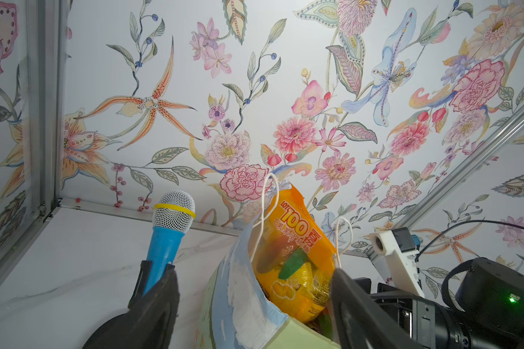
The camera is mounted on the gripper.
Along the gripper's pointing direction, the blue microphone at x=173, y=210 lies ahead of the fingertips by 132 millimeters.
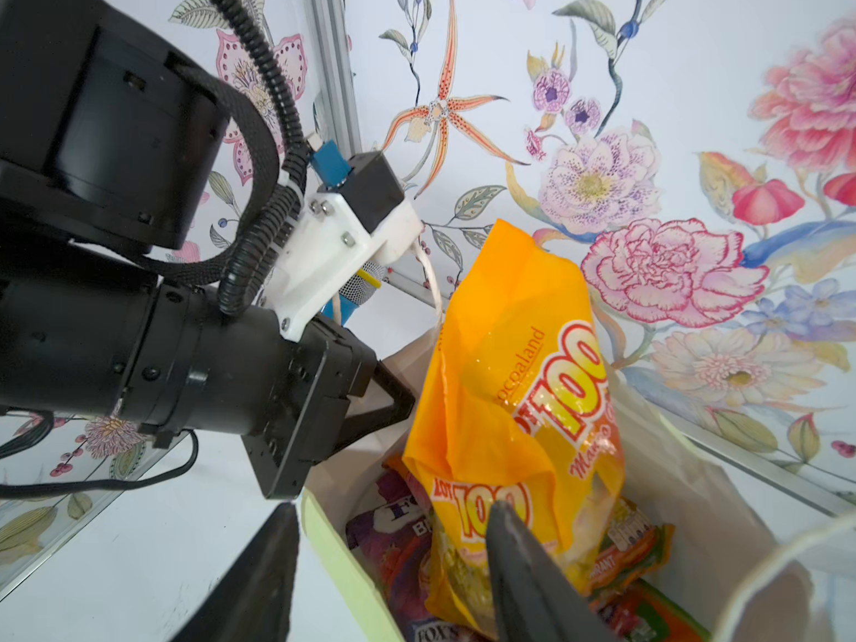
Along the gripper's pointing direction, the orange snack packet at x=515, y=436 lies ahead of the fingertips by 55 millimeters.
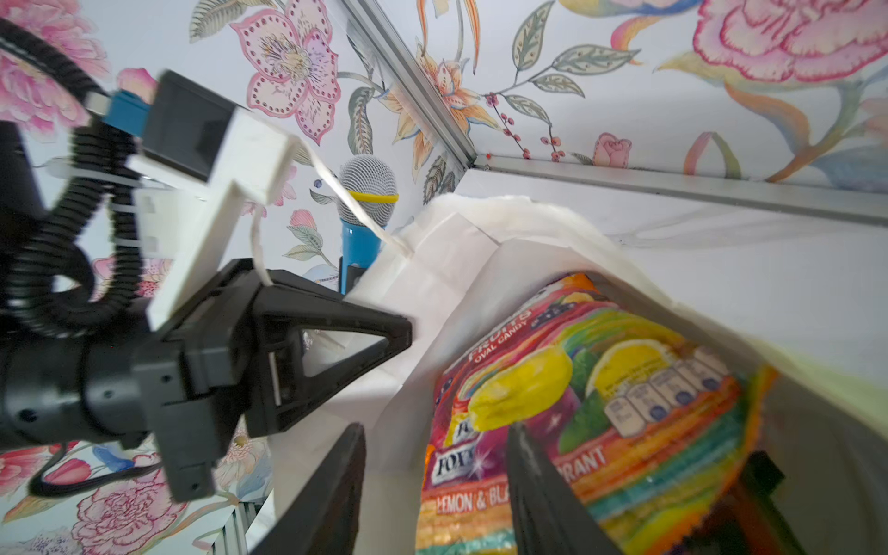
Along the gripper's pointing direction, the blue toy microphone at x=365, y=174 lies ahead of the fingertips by 179 millimeters.
